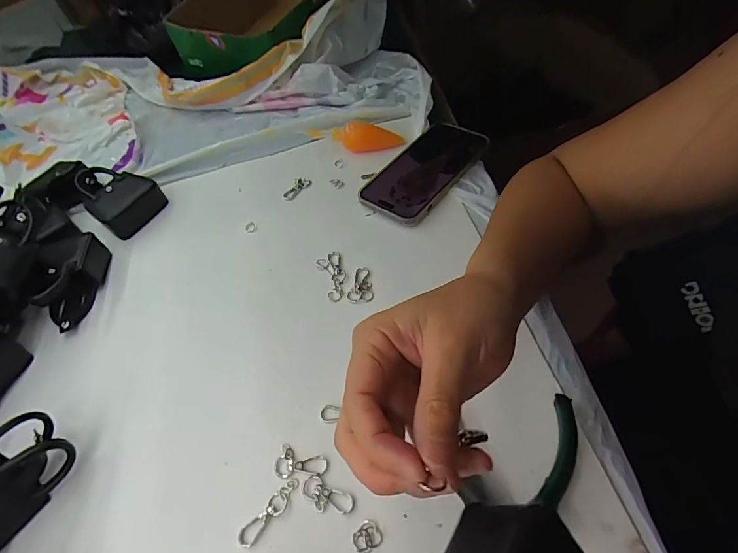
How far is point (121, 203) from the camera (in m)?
0.49
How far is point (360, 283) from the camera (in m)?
0.39
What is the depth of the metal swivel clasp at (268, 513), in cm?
28.9
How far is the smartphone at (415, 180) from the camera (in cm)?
46.5
